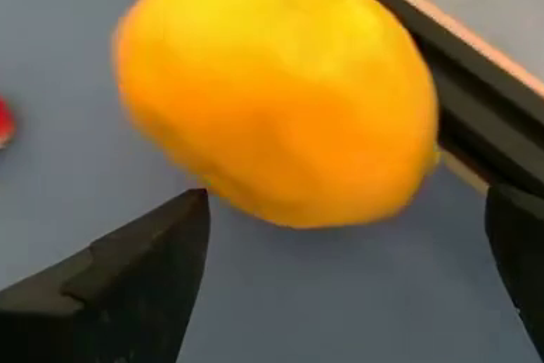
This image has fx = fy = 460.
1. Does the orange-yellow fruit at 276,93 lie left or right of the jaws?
Left for the orange-yellow fruit at 276,93.
